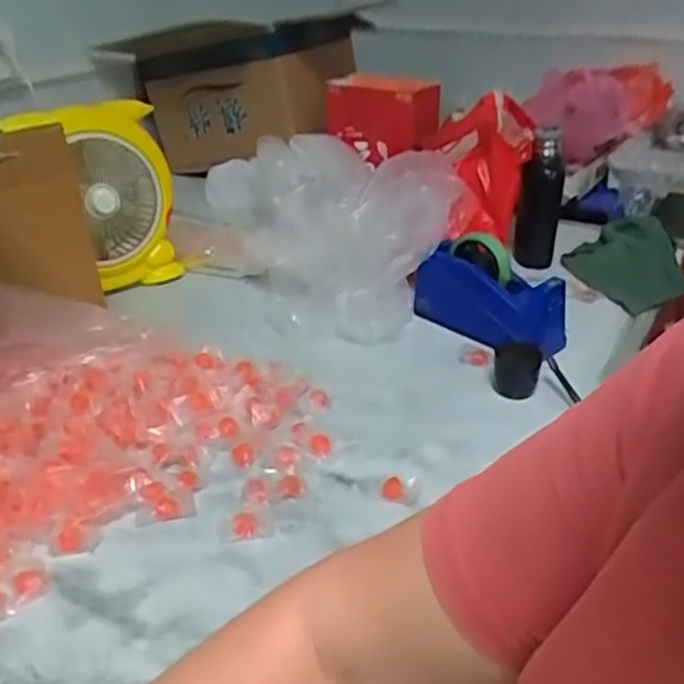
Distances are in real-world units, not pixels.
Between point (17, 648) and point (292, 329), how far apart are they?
49.9 cm

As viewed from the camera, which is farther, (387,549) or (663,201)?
(663,201)

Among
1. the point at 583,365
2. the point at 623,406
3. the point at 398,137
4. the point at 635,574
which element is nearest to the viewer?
the point at 635,574

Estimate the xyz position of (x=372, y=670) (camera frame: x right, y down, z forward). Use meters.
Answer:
(0.014, 0.156, 0.333)

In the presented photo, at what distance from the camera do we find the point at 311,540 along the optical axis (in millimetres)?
623

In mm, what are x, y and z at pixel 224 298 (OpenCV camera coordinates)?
(-192, -71, 1147)

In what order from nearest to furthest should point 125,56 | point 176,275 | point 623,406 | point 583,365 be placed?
1. point 623,406
2. point 583,365
3. point 176,275
4. point 125,56

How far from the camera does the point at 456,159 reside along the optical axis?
3.409ft

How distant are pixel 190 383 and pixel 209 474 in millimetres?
118

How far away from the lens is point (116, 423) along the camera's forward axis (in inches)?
29.06

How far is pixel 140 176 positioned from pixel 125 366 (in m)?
0.41

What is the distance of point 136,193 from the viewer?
41.39 inches

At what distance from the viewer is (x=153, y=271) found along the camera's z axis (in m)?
1.05

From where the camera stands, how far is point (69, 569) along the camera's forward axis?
23.42 inches

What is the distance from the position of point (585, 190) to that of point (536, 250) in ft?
1.04

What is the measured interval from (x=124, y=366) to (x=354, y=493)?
0.29 metres

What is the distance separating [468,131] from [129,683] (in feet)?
2.75

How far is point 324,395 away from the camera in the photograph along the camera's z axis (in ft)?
2.58

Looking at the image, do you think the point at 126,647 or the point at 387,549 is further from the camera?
the point at 126,647

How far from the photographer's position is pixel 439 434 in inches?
29.97

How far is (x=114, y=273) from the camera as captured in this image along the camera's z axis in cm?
101.7

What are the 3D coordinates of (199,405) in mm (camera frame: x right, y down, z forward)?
(-154, 69, 757)

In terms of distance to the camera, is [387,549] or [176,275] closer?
[387,549]
